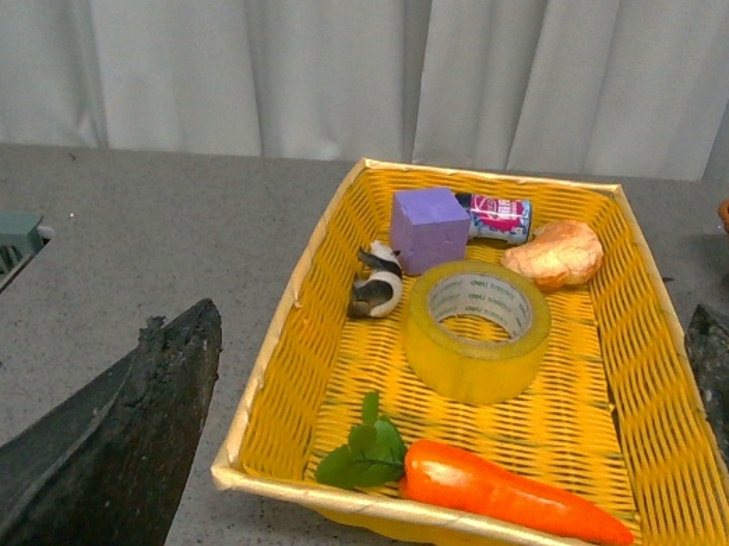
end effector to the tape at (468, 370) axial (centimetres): 21.1
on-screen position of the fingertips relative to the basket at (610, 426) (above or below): above
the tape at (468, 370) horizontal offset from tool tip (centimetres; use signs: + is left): -4.1
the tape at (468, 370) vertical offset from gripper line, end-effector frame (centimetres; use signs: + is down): 22.5
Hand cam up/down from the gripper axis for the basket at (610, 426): down
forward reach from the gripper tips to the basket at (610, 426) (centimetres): 19.5
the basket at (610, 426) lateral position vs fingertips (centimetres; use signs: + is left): -14.6
